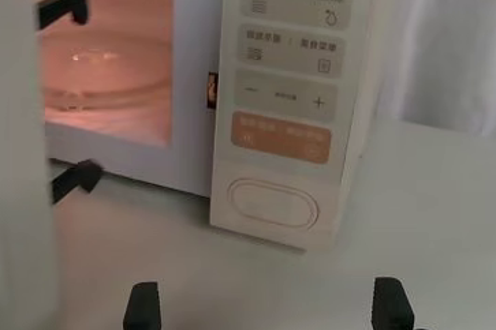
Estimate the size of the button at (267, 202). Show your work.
Real size ≈ 5.7 cm
Edges: (229, 193), (318, 215)
Size in pixels = √((318 − 229)² + (215 − 193)²) = 92 px
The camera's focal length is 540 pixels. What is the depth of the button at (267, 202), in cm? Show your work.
Depth = focal length × real size / size in pixels = 540 × 5.7 / 92 = 33.5 cm
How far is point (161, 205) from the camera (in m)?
0.39
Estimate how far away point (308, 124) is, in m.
0.30
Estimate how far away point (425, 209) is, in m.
0.41
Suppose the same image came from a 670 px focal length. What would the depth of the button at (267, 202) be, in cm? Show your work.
Depth = focal length × real size / size in pixels = 670 × 5.7 / 92 = 41.5 cm
